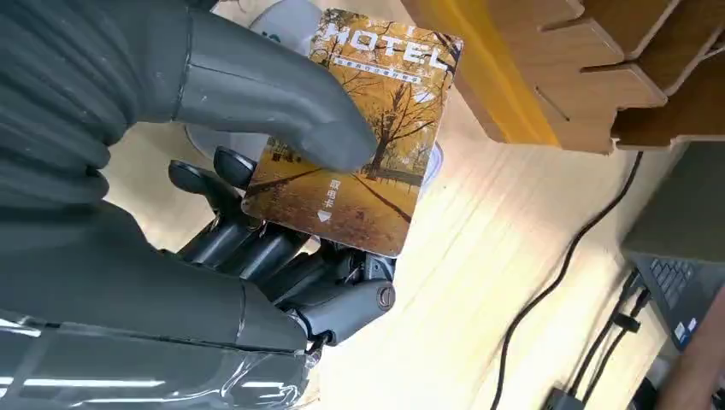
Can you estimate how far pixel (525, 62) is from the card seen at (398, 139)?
12.5 cm
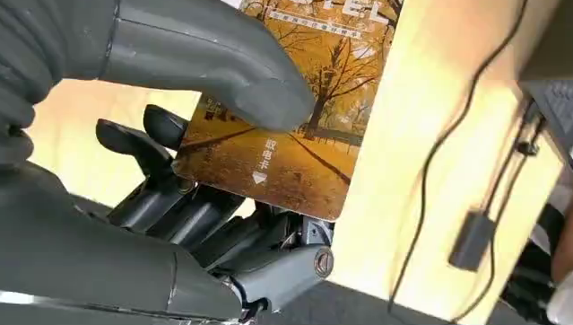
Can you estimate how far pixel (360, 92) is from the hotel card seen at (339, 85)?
0.7 cm
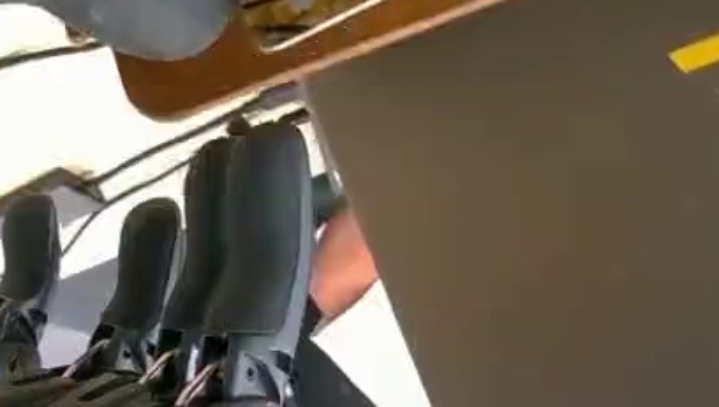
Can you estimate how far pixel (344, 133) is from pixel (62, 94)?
17.9 cm
